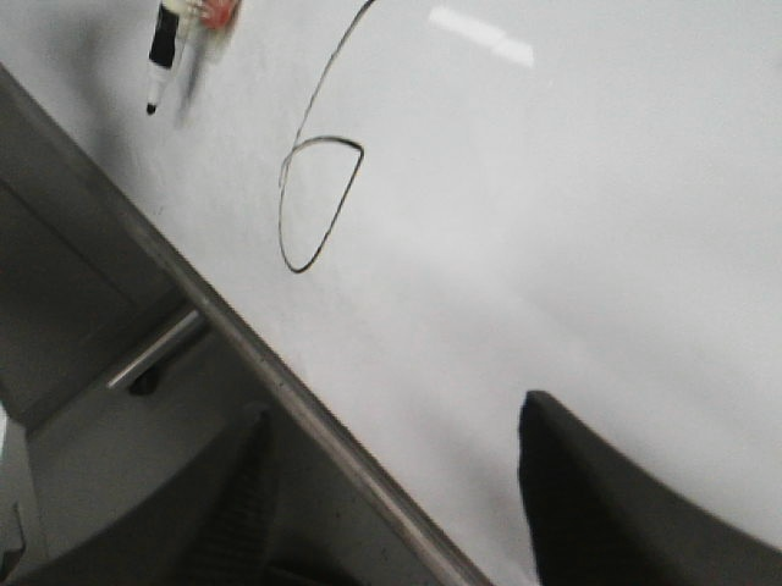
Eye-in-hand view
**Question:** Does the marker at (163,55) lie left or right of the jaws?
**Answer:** From what I can see, left.

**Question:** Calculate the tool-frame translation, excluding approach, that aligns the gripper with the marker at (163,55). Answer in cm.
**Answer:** Move 12.4 centimeters to the left and 7.0 centimeters up.

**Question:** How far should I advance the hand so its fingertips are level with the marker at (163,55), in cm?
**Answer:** The marker at (163,55): 25.5 centimeters.

